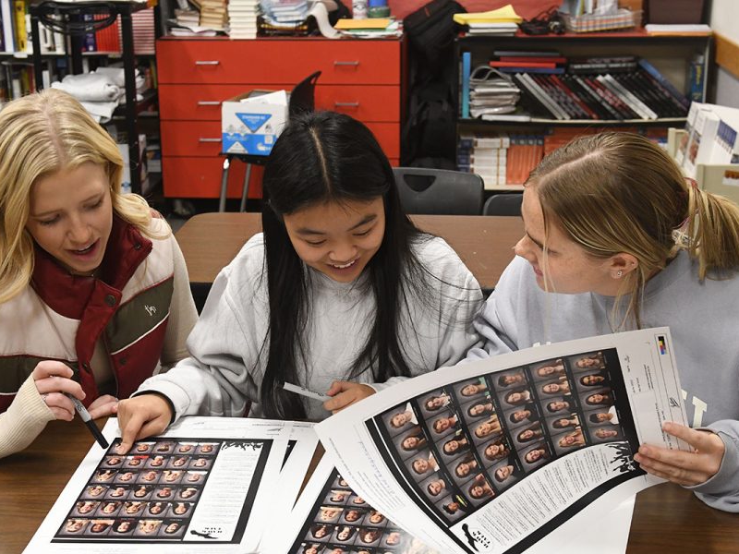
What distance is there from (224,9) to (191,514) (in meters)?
3.84

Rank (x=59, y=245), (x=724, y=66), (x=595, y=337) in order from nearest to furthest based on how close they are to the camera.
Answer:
(x=595, y=337), (x=59, y=245), (x=724, y=66)

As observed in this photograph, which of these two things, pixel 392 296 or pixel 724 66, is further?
pixel 724 66

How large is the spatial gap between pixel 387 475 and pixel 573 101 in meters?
3.70

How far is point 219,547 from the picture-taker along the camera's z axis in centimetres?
101

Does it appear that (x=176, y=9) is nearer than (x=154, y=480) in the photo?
No

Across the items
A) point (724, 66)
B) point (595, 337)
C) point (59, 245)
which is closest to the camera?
point (595, 337)

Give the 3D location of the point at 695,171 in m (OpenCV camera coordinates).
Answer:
(1.07, -0.35, 2.91)

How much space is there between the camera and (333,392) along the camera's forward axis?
4.25 ft

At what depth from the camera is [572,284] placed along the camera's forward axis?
1.25 meters

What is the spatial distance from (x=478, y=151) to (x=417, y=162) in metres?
0.32

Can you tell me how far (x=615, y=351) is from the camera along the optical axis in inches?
41.9

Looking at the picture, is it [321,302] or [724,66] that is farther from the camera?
[724,66]

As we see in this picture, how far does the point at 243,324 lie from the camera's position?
1.44 m

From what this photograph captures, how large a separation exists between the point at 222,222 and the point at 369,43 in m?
2.08

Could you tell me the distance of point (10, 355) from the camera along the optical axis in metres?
1.46

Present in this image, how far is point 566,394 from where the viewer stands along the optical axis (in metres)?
1.08

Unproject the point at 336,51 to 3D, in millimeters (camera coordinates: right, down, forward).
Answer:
(-164, -1130, 4396)

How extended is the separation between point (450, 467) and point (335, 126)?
1.72ft

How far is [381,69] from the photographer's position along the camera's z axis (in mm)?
4404

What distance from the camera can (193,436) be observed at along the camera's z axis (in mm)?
1224

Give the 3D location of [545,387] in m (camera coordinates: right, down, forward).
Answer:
(0.21, 0.13, 1.07)

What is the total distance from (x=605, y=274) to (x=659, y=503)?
1.07ft
